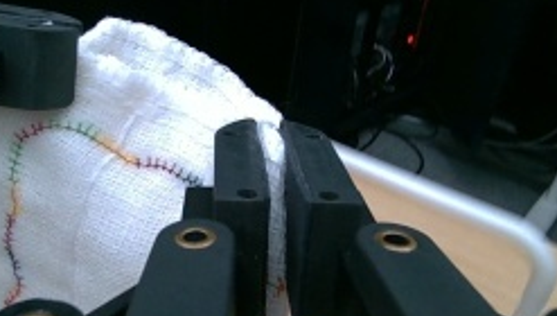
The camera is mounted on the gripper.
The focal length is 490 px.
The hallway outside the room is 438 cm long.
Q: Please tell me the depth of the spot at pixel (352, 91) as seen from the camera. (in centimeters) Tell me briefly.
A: Depth: 182.3 centimetres.
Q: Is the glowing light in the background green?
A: No, it's red.
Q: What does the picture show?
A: Black gripper fingers pinch a white cloth with multicolored stitching, near a light wood-colored surface with a pale rim.
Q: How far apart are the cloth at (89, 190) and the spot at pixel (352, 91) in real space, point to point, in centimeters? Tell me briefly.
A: Approximately 173.9 centimetres.
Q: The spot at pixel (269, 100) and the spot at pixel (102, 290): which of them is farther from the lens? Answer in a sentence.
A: I'd go with the spot at pixel (269, 100).
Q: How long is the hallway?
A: The hallway is 438 cm long.
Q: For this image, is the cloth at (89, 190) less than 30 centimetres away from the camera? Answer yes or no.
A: Yes
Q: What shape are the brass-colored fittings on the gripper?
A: Round rings
